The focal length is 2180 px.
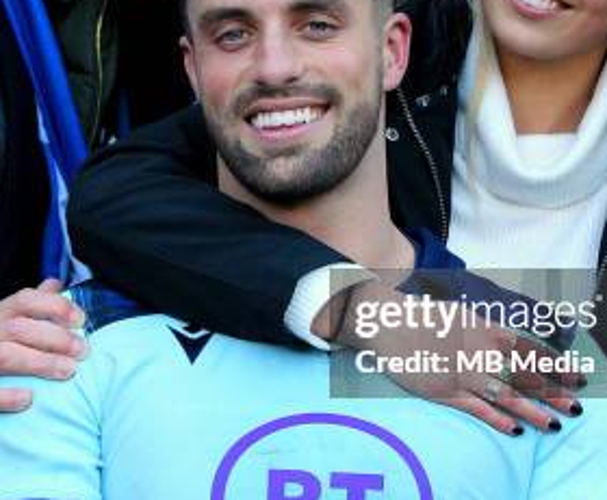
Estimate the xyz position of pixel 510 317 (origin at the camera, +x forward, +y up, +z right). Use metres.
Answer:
(3.46, -0.11, 0.32)

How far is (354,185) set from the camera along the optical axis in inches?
139

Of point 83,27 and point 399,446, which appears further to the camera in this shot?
point 83,27

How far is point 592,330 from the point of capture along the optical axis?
12.2 ft

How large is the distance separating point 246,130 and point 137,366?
0.42m

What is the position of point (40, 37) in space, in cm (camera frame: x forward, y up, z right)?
(411, 40, -50)

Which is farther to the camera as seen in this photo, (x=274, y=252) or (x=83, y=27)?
(x=83, y=27)

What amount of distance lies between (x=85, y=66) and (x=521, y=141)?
90 cm

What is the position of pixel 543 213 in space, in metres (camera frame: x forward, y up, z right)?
(3.85, 0.07, 0.42)

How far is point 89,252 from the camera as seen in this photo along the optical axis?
351 centimetres

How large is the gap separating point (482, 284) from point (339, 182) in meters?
0.28

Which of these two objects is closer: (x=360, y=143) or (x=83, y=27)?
(x=360, y=143)

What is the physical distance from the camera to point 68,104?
4.08m

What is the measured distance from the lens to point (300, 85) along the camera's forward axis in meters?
3.44

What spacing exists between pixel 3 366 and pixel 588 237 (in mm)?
1092

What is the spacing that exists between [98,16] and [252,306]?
1186 mm

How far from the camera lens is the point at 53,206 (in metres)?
4.05

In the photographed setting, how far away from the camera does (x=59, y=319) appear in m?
3.38

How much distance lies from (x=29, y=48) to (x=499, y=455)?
4.30 ft

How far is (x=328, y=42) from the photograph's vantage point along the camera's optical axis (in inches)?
138

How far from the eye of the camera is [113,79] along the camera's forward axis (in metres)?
4.29
